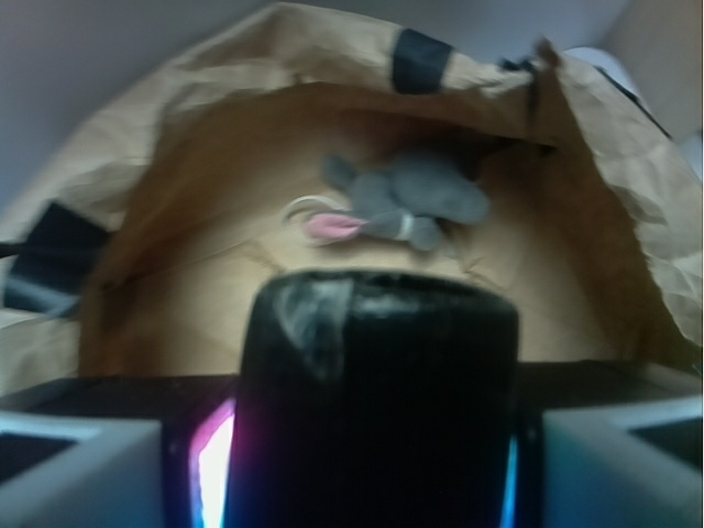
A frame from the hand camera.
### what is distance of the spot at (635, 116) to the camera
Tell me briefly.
The camera is separated from the spot at (635, 116) by 3 inches.

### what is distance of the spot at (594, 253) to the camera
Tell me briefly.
The camera is separated from the spot at (594, 253) by 7 inches.

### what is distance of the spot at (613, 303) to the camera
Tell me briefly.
The camera is separated from the spot at (613, 303) by 7 inches.

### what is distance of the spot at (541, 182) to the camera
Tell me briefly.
The camera is separated from the spot at (541, 182) by 7 inches.

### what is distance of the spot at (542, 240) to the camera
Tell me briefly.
The camera is separated from the spot at (542, 240) by 7 inches.

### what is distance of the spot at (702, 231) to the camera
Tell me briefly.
The camera is separated from the spot at (702, 231) by 3 inches.

